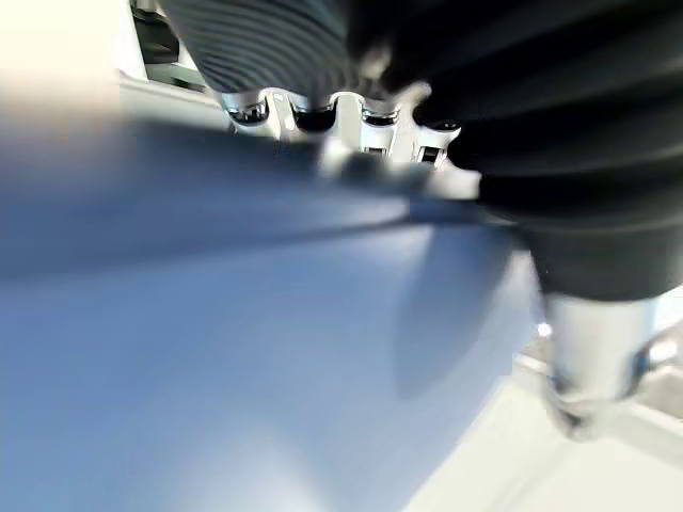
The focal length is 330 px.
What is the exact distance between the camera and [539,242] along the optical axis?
0.098 metres

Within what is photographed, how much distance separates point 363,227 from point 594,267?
9.2cm

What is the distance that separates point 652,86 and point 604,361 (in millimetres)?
141

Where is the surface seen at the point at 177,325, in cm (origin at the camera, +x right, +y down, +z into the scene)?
(-2.5, 0.7, 4.8)

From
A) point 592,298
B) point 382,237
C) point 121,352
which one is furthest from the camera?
point 592,298

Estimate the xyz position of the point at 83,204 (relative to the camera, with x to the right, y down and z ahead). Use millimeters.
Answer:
(-30, -8, 37)

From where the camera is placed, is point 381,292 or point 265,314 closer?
point 265,314

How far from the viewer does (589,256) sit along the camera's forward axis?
10.7cm

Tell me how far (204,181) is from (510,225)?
0.290 feet

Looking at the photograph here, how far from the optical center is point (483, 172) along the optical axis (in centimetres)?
7.8

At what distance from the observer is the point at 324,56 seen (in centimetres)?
6.4

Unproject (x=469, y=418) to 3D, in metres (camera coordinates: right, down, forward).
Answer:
(0.056, 0.068, 0.157)

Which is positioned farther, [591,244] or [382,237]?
[591,244]

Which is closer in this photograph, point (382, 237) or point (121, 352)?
point (121, 352)

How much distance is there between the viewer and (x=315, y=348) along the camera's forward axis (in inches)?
2.58

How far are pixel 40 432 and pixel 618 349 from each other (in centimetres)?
17.9

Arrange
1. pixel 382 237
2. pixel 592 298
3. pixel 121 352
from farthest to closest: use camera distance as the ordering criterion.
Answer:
pixel 592 298 > pixel 382 237 > pixel 121 352

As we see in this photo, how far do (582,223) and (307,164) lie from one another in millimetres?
61

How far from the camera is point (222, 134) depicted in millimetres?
56

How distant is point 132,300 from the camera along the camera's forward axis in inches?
1.60

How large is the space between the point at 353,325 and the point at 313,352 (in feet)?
0.038

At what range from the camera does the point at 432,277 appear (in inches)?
3.61

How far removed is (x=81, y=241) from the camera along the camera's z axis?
3.6 centimetres
